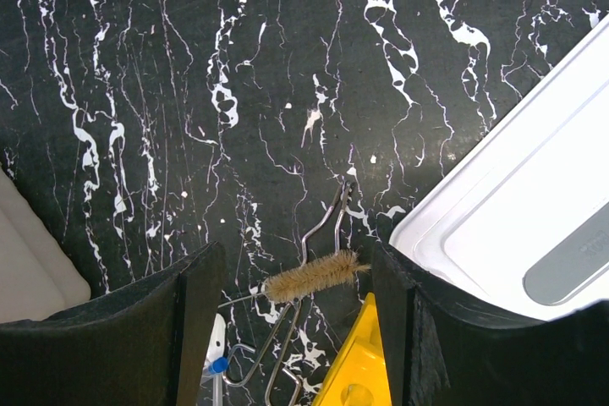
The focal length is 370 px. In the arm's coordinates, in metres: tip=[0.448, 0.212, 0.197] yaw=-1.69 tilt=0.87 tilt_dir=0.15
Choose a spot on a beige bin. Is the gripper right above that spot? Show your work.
Beige bin: pixel (19, 281)
Spot straight below the gripper: (363, 217)
Error right in the image ≈ -0.301 m
Error up in the image ≈ -0.057 m
Image right, in the arm's axes = (cos(yaw), sin(yaw)) = (cos(-1.69), sin(-1.69)) = (-0.119, -0.993)
Image up, in the arm's axes = (-sin(yaw), cos(yaw)) = (0.993, -0.119)
Move = error right × image right + error up × image up = -0.301 × (-0.119, -0.993) + (-0.057) × (0.993, -0.119) = (-0.021, 0.306) m
New position = tip + move = (0.448, 0.212) + (-0.021, 0.306) = (0.427, 0.518) m
Distance to move = √((-0.021)² + 0.306²) = 0.307 m
Lined up (within 0.02 m)? 0.307 ≥ 0.02, so no
